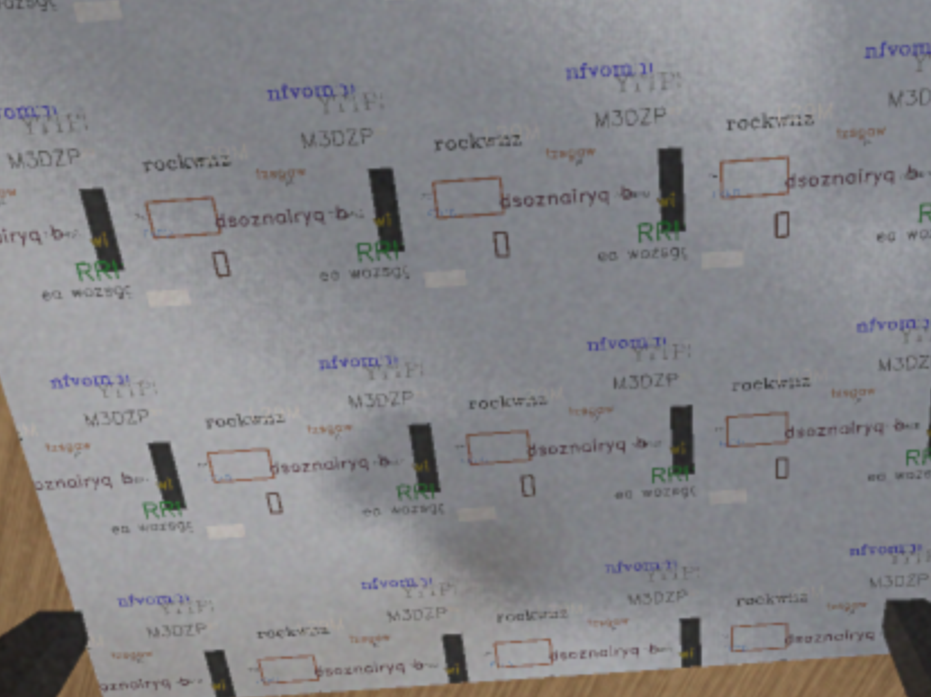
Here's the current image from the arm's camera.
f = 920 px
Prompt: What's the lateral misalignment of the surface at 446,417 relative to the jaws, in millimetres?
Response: left by 16

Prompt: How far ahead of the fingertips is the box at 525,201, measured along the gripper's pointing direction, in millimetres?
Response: 80

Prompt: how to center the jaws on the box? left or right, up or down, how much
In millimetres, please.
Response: right by 1, up by 28

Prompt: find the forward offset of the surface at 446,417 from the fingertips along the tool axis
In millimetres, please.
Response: 78

